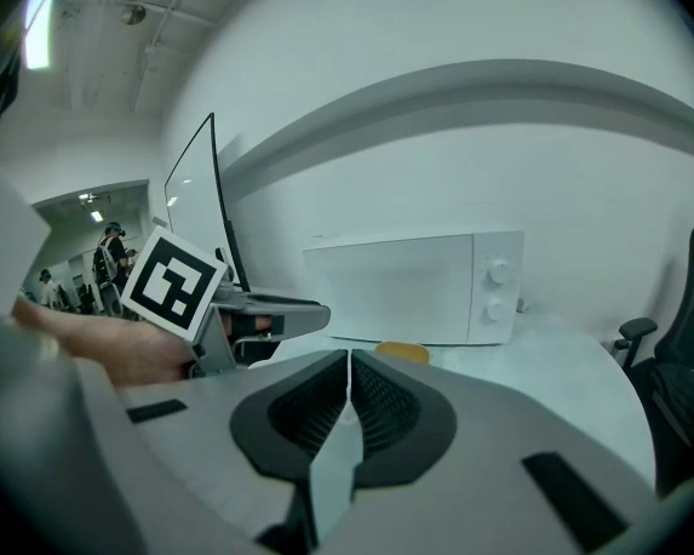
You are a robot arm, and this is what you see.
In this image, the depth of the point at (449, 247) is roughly 292 mm.
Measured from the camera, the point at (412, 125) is 516 mm away.
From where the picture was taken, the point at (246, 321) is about 152 mm away.
